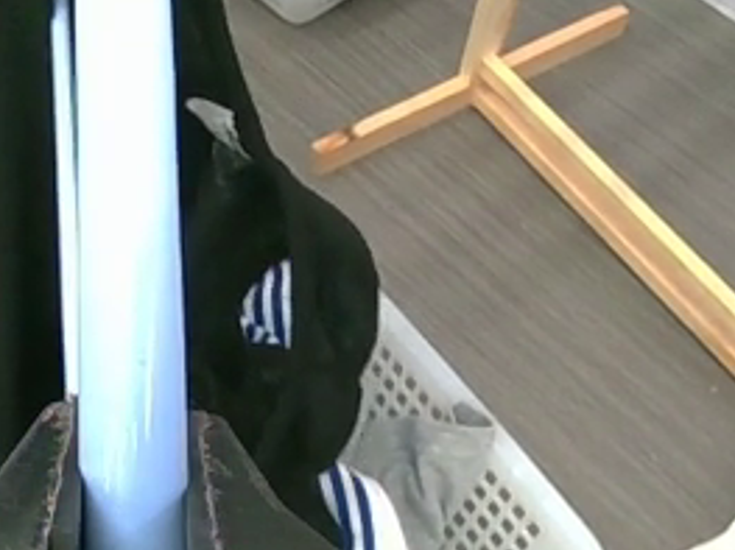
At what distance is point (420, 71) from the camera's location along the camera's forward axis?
32.63 inches

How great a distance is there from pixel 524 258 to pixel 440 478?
0.235 metres

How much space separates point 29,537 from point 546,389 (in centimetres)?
61.6

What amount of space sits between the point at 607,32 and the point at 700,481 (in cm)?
35.2

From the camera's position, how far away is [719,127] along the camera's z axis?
2.709 feet

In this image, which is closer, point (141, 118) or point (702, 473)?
point (141, 118)

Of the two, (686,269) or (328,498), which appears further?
(686,269)

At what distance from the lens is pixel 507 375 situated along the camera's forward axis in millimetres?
691

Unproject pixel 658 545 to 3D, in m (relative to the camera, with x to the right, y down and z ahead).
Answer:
(0.158, 0.151, 0.641)

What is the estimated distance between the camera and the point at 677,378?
70.3cm

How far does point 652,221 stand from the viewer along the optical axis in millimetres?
721

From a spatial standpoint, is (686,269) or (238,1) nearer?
(686,269)

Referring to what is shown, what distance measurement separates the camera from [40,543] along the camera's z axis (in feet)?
0.292

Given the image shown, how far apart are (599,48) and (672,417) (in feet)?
0.999

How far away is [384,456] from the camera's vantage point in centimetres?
56.2

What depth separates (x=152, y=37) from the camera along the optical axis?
0.125 meters

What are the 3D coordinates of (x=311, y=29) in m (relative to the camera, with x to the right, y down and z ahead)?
(-0.044, -0.186, 0.841)

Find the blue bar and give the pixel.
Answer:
(124, 188)
